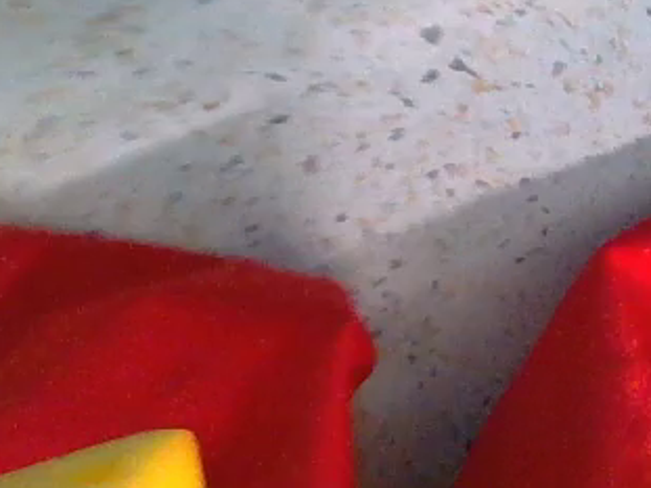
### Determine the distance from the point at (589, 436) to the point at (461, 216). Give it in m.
0.054 m

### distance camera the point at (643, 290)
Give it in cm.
16.5 cm

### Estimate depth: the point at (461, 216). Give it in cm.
17.8 cm

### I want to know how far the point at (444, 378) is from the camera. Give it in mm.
183 mm

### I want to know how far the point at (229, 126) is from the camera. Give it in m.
0.172 m

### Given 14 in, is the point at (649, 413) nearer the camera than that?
Yes

